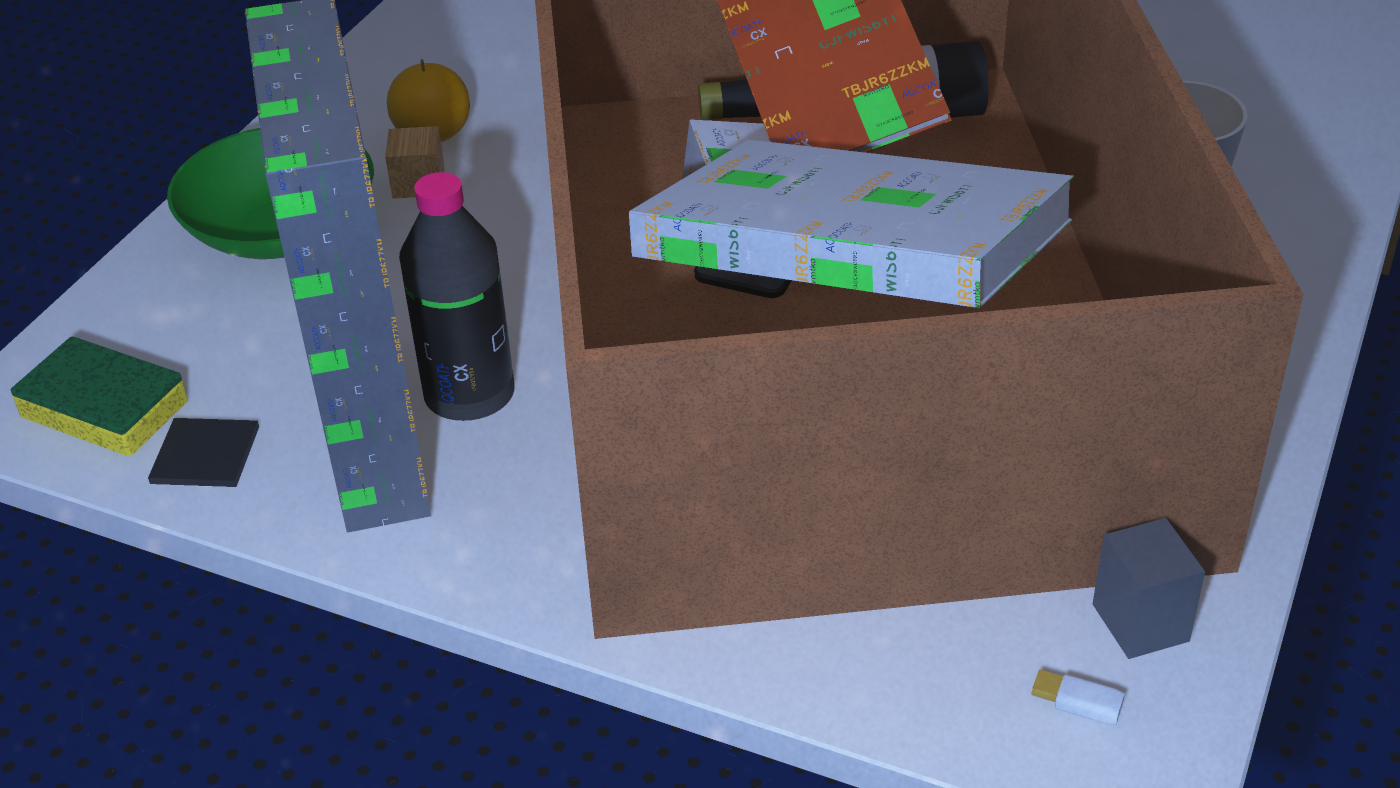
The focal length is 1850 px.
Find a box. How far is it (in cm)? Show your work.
Pixel: (336, 260)
Edges: (288, 272), (383, 253)
Apparent span = √((383 - 288)² + (272 - 253)²) = 97 px
Physical span ≈ 5.5 cm
Depth = focal length × physical span / apparent span = 1850 × 5.5 / 97 = 104.9 cm
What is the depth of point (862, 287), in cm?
105.9
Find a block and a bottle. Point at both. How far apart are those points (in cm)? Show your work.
Block: at (1147, 588), depth ≈ 106.0 cm
Bottle: at (456, 305), depth ≈ 120.9 cm
Gap across the image ≈ 44.8 cm
Depth gap = 120.9 - 106.0 = 14.9 cm
Total distance = √(gap across the image² + depth gap²) = √(44.8² + 14.9²) = 47.2 cm
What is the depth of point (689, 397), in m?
1.004
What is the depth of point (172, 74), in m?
2.880
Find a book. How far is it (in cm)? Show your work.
Pixel: (856, 220)
Edges: (649, 200), (1046, 244)
Apparent span = √((1046 - 649)² + (244 - 200)²) = 399 px
Physical span ≈ 24.1 cm
Depth = focal length × physical span / apparent span = 1850 × 24.1 / 399 = 111.7 cm
